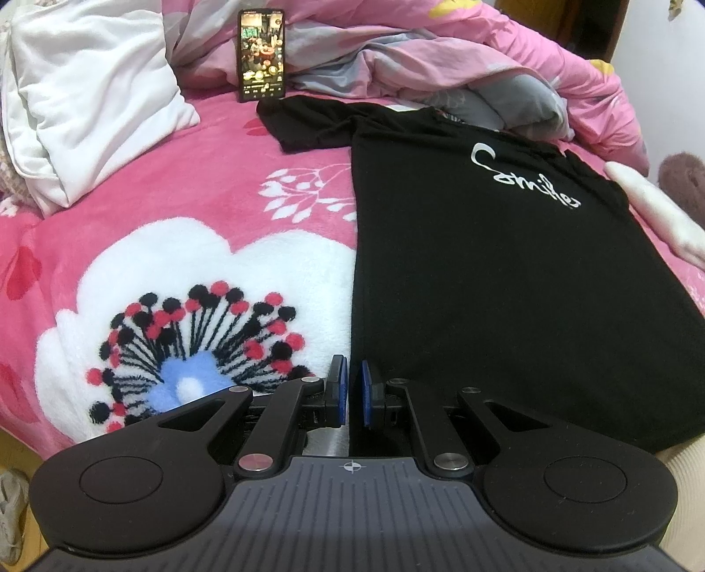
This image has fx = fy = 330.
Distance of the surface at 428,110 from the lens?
The camera is 45.1 cm from the surface at 428,110.
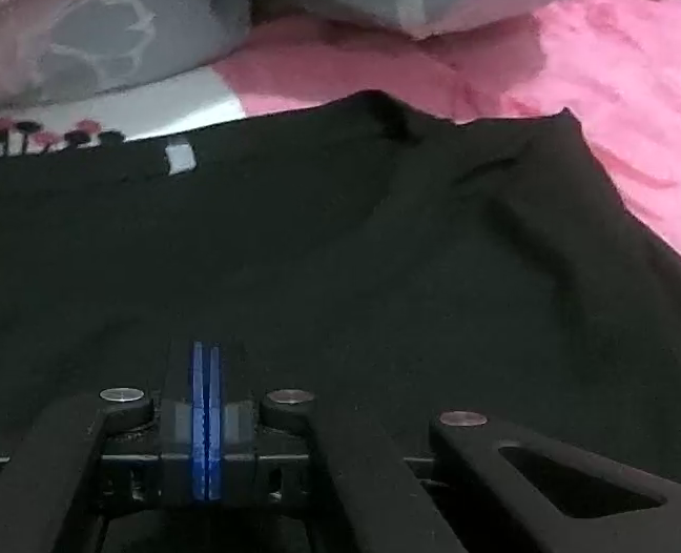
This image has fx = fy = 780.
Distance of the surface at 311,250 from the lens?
The camera is 24.4 cm from the surface at 311,250.
